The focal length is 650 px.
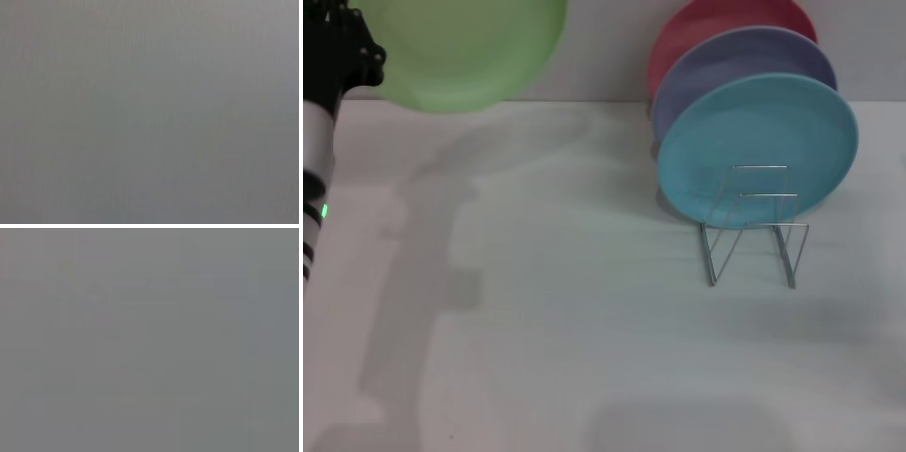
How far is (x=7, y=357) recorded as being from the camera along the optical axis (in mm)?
420

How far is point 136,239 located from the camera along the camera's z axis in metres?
0.439

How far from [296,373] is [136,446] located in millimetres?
111

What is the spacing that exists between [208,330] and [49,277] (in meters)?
0.111

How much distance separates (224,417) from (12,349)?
14.4 centimetres

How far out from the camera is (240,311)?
42.8cm

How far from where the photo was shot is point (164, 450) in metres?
0.406

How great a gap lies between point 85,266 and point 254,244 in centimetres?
11.1

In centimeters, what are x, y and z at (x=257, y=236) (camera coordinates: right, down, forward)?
(7.0, -6.7, 43.9)

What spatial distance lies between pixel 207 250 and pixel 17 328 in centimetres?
13.5

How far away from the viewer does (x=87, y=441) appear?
40.7 centimetres

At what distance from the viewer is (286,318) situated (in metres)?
0.427

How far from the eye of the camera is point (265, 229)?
0.440 metres

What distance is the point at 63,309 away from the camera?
0.428 metres

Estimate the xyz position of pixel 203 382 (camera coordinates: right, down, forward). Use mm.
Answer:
(34, 27, 417)

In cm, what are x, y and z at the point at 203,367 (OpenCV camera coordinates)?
(3.4, 1.8, 41.9)

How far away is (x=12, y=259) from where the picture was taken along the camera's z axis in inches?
17.18
